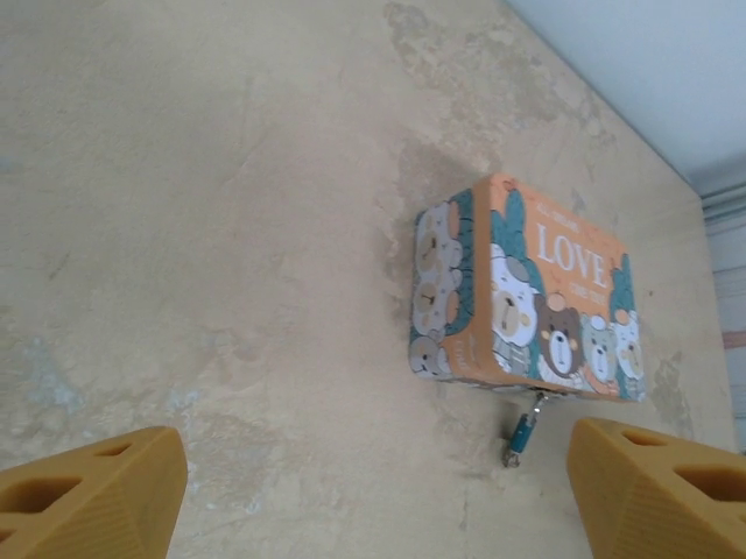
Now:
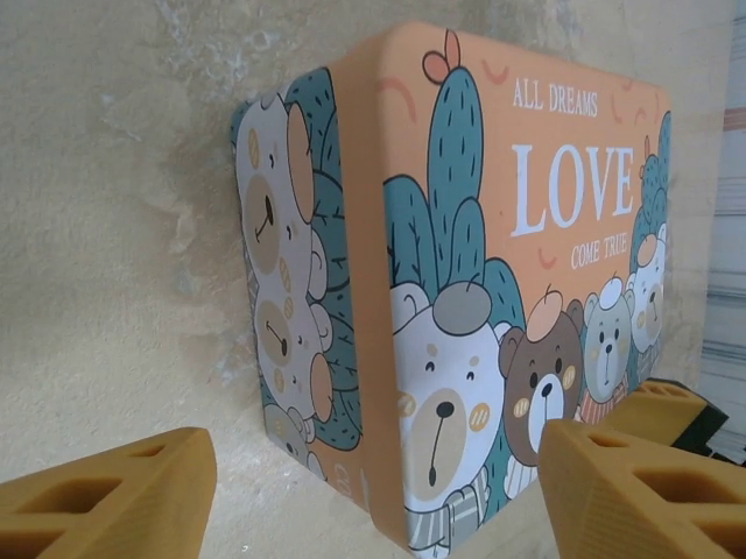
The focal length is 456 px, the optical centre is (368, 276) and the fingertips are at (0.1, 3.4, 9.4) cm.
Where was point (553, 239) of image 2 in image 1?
[558, 270]
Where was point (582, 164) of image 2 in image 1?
[572, 248]
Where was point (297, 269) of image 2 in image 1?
[446, 260]
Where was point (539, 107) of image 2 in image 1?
[548, 215]
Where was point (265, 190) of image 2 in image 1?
[432, 235]
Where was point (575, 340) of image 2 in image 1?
[575, 328]
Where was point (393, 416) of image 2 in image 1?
[489, 291]
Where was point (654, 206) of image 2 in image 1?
[624, 296]
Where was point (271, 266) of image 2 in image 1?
[430, 266]
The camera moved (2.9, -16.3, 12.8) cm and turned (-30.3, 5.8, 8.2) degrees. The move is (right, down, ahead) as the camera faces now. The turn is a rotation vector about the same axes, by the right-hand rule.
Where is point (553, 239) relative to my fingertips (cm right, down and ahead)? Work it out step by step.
In image 1: (558, 270)
Lens distortion: small
Corrected for the turn = (558, 270) rotated by (30.3, -5.8, -8.2) degrees = (512, -22)
Shift in y = -22 - 239 = -261 px
Pixels from centre = -22 - 276 = -298 px
Depth = (focal length · move down - pixels from centre · move ahead) / shift = (456 · (-16.3) - (-298) · 12.8) / (-261) = (-7432.8 - (-3814.4)) / (-261) = -3618.4 / (-261) = 13.9 cm
Right of the camera = (x - centre x) · depth / focal length = (553 - 368) · 13.9 / 456 = 5.6 cm
Down from the camera = (y - centre y) · depth / focal length = (239 - 276) · 13.9 / 456 = -1.1 cm
From the fingertips = (right, down, depth) - fingertips = (5.6, -1.1, 13.9) - (0.1, 3.4, 9.4) = (5.5, -4.5, 4.5) cm
Between the fingers? no
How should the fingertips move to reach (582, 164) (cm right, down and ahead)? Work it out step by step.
In image 1: (572, 248)
Lens distortion: small
Corrected for the turn = (572, 248) rotated by (30.3, -5.8, -8.2) degrees = (529, -55)
Shift in y = -55 - 164 = -219 px
Pixels from centre = -55 - 276 = -331 px
Depth = (focal length · move down - pixels from centre · move ahead) / shift = (456 · (-16.3) - (-331) · 12.8) / (-219) = (-7432.8 - (-4236.8)) / (-219) = -3196 / (-219) = 14.6 cm
Right of the camera = (x - centre x) · depth / focal length = (582 - 368) · 14.6 / 456 = 6.9 cm
Down from the camera = (y - centre y) · depth / focal length = (164 - 276) · 14.6 / 456 = -3.6 cm
From the fingertips = (right, down, depth) - fingertips = (6.9, -3.6, 14.6) - (0.1, 3.4, 9.4) = (6.8, -7.0, 5.2) cm
Between the fingers? no
